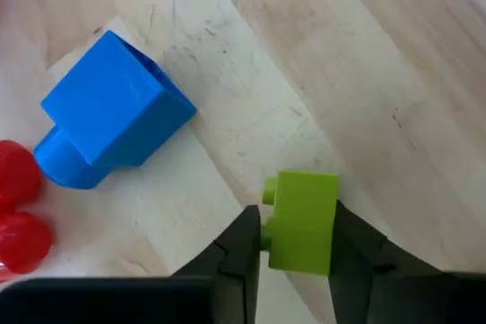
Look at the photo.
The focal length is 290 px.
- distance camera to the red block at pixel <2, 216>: 11.9 cm
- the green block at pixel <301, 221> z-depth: 9.0 cm
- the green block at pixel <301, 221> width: 2.0 cm
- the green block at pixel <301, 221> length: 3.1 cm
